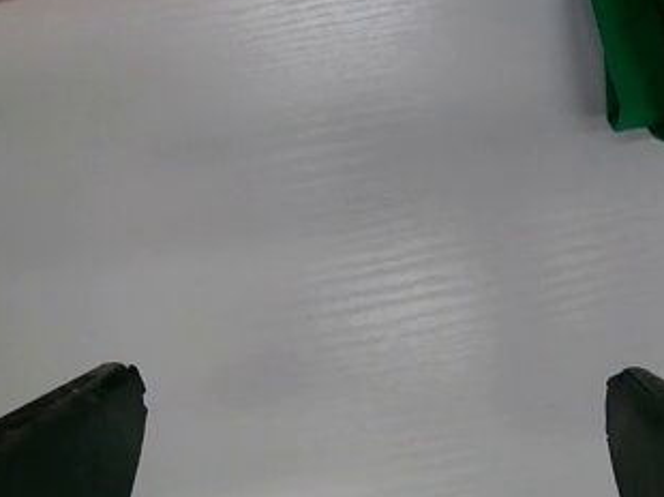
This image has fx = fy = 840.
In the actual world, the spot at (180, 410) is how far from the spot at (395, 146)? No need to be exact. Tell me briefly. Somewhere around 11 cm.
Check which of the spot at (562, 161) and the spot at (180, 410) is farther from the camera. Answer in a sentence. The spot at (180, 410) sits farther back.
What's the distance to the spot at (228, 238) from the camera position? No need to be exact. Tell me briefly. Around 26 cm.
